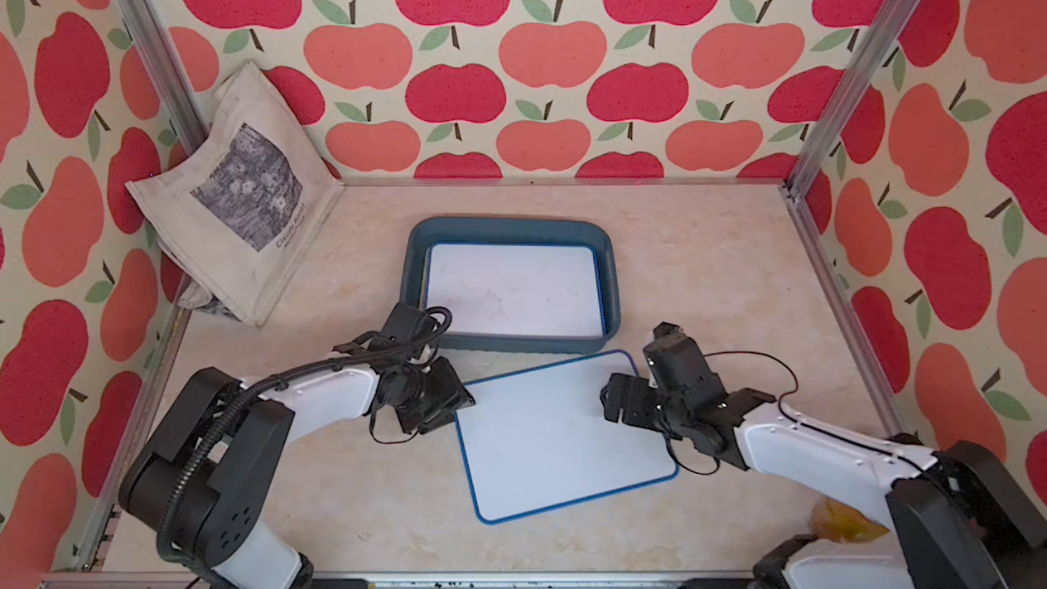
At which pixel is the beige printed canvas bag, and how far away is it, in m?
(234, 221), 1.041 m
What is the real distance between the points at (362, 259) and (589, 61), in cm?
54.2
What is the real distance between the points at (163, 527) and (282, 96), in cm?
79.6
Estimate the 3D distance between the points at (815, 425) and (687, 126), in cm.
72.4
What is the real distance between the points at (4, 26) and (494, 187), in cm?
81.4
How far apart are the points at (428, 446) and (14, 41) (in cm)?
74.2
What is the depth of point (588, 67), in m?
1.083
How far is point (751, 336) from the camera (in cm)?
100.4
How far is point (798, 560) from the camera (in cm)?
64.5
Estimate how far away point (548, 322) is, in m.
1.016
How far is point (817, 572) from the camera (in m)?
0.605
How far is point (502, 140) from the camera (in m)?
1.210
